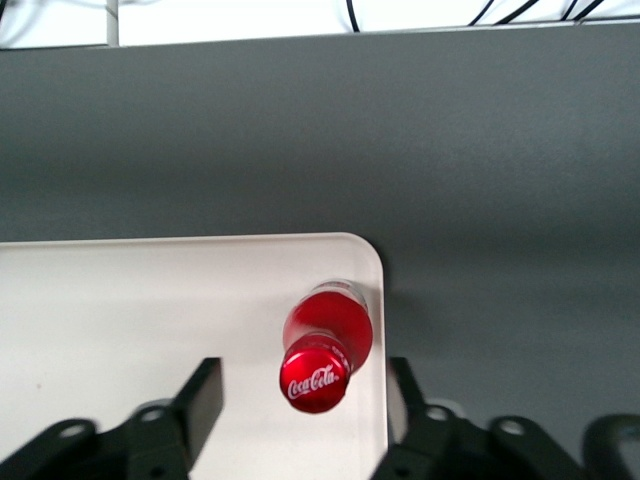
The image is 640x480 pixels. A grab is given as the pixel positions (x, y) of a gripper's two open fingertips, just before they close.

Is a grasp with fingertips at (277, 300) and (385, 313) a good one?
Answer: No

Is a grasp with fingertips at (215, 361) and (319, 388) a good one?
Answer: No

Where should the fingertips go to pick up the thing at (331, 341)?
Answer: [[266, 344], [372, 371]]

